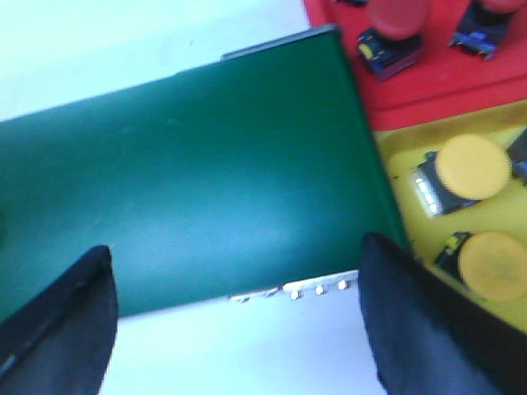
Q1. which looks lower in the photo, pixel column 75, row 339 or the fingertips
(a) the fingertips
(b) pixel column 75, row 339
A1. b

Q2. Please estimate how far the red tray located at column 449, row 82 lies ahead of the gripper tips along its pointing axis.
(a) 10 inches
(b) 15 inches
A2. a

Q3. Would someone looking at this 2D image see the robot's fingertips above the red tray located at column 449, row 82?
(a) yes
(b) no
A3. b

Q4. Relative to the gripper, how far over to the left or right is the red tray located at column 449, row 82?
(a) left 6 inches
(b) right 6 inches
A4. b

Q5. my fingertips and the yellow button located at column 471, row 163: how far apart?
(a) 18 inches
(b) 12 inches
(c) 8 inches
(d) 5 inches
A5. c

